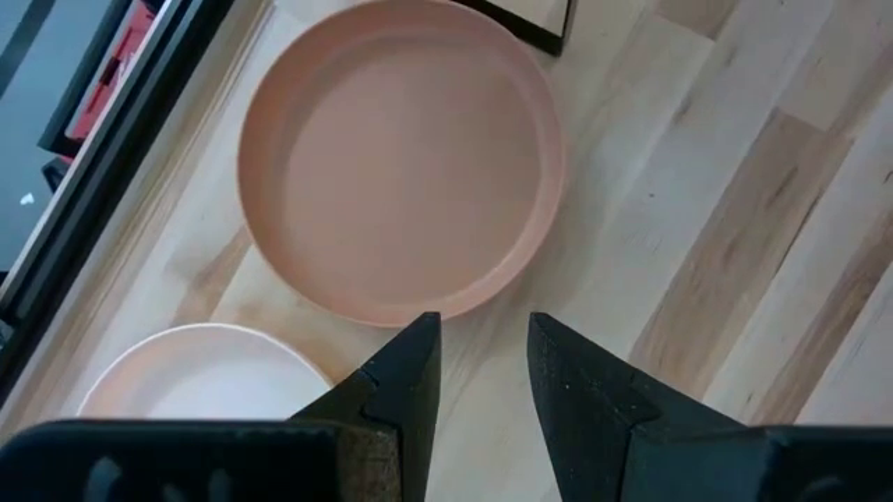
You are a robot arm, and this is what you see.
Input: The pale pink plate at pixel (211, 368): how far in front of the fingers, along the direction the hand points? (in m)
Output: 0.138 meters
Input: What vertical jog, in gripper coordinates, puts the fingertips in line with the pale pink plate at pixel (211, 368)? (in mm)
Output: down by 105 millimeters
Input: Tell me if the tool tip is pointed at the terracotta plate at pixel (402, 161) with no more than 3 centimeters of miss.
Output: no
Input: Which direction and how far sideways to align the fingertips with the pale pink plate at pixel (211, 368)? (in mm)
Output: left by 157 millimeters
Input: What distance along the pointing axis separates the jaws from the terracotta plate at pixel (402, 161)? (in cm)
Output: 17.6 centimeters
